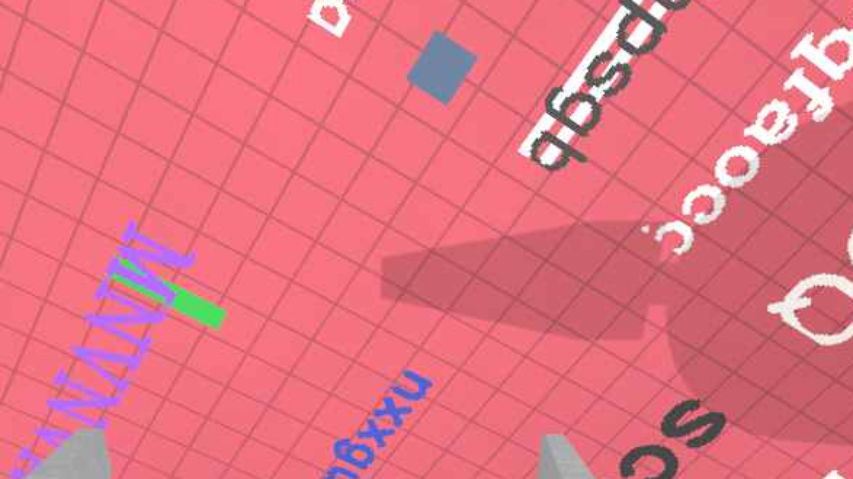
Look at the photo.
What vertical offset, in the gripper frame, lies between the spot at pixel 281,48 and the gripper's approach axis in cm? 5.4 up
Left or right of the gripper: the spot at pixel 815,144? right
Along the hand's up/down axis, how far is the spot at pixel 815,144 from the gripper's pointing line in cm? 3.3 up
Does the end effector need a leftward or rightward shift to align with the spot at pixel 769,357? right
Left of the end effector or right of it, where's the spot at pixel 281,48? left
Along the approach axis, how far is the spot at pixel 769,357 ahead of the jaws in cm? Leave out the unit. 6.1
